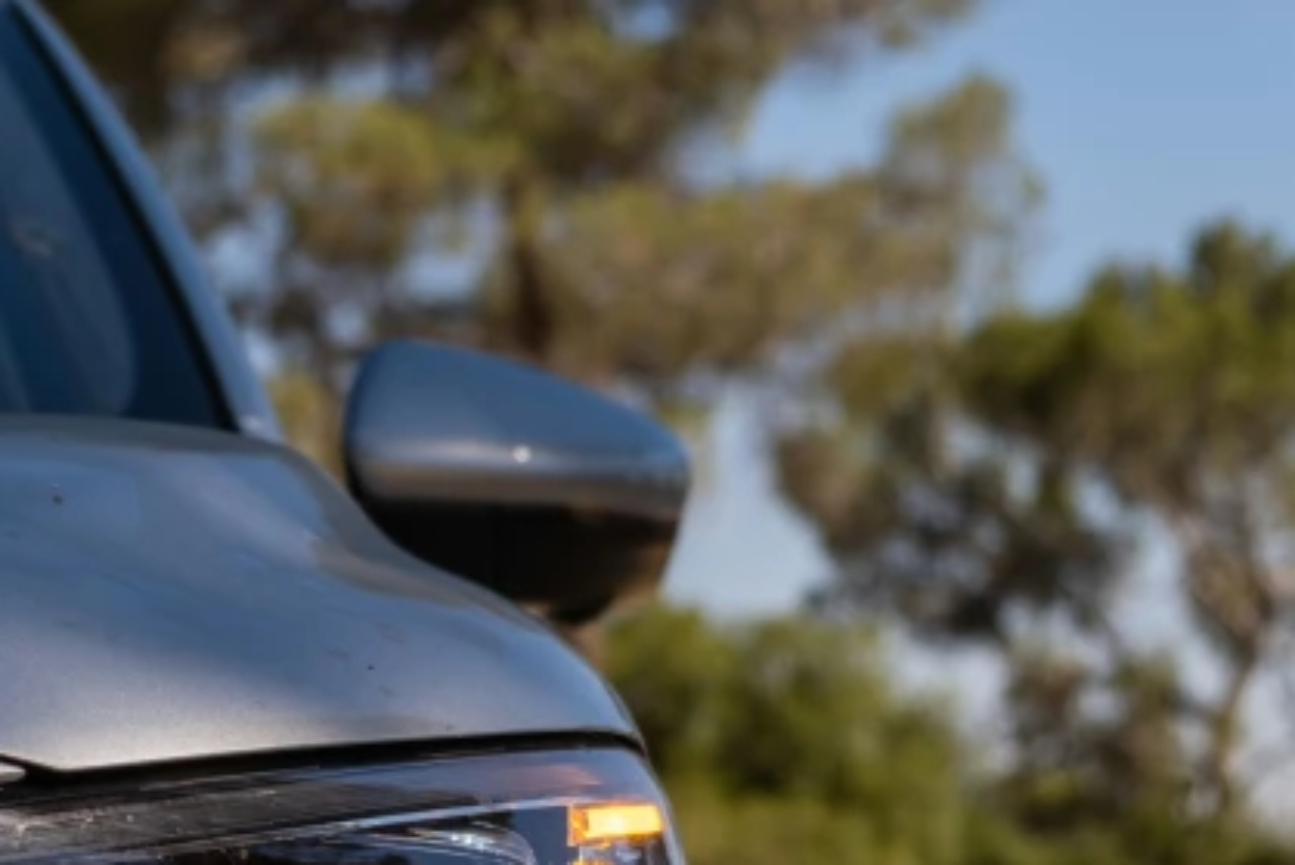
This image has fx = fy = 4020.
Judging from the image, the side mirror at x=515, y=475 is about 0.25 m long.
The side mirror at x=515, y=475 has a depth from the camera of 2.80 m.
